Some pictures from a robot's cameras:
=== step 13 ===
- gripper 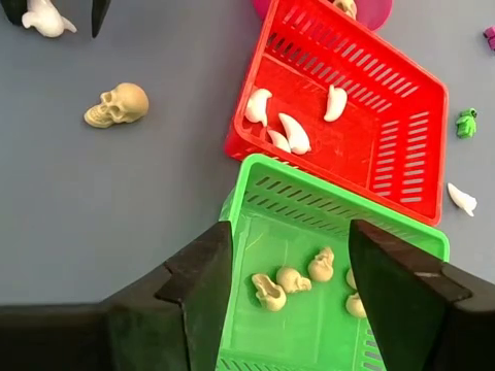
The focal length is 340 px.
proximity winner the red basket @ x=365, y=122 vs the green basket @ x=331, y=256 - the green basket
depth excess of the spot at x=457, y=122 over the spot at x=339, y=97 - 7.9 cm
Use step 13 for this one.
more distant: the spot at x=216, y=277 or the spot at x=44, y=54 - the spot at x=44, y=54
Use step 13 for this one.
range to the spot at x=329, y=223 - 21.7 cm
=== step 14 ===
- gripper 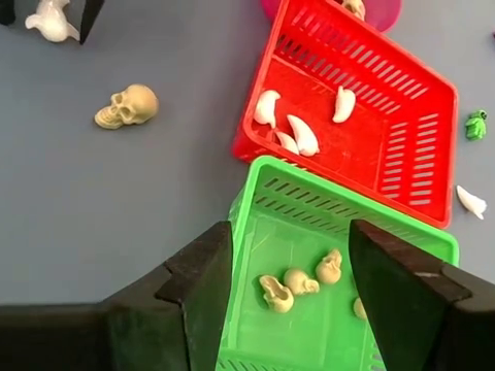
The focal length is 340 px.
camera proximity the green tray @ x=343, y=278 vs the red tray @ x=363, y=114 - the green tray
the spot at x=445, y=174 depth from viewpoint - 22.1 cm
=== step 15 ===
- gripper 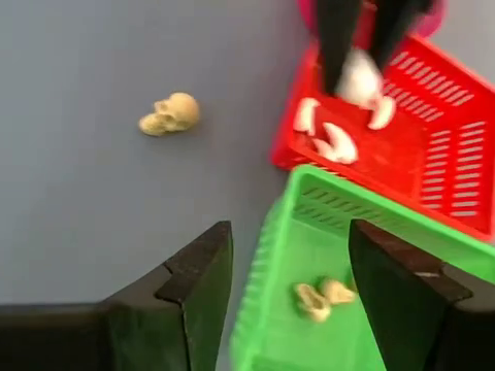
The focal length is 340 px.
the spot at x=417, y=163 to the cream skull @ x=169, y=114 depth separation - 7.2 cm
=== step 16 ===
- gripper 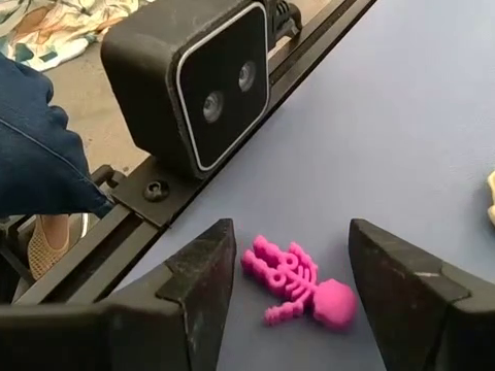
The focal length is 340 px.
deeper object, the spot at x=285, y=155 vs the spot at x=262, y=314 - the spot at x=285, y=155
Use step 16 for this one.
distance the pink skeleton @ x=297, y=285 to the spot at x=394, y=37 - 15.1 cm
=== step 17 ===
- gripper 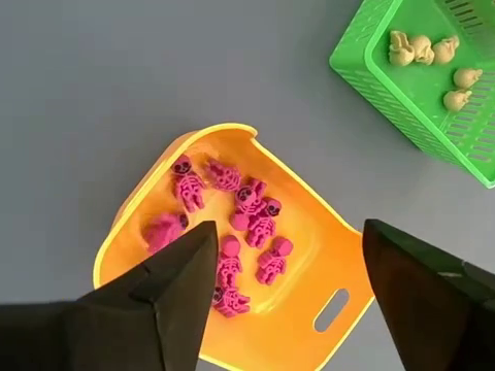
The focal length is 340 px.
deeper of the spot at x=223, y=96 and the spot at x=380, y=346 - the spot at x=380, y=346
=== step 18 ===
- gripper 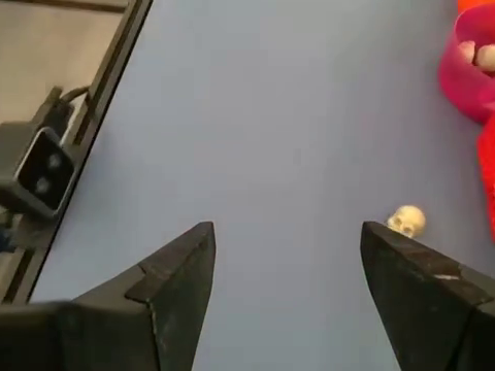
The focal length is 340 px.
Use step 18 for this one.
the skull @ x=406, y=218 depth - 21.4 cm
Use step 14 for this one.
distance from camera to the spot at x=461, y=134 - 32.6 cm
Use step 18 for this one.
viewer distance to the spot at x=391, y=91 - 28.9 cm
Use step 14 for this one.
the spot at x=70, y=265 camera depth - 17.1 cm
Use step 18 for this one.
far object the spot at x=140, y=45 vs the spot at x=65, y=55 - the spot at x=65, y=55
